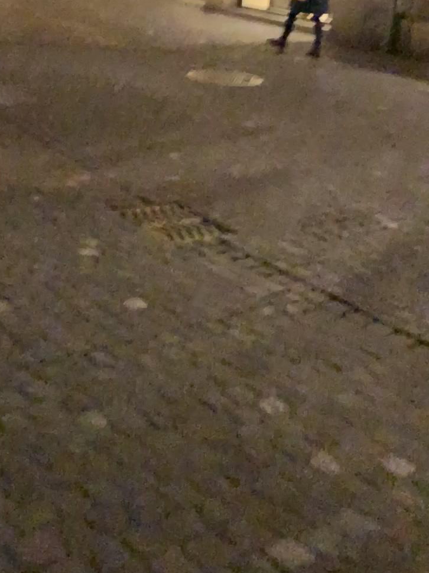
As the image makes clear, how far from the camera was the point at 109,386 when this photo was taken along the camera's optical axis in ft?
9.01

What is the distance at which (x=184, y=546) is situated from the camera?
2069 millimetres

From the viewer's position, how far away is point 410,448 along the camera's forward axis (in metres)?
2.61

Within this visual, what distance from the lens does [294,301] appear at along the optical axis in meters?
3.57

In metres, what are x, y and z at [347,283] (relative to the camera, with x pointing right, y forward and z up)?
(0.53, 3.80, 0.01)

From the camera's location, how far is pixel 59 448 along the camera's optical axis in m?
2.39

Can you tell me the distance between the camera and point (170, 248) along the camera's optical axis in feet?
13.1

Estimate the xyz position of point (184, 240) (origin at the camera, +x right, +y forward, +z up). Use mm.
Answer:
(-134, 4123, 206)

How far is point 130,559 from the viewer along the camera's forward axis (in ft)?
6.58

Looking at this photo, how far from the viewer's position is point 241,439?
2.54m

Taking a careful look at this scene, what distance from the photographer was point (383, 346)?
3271 millimetres
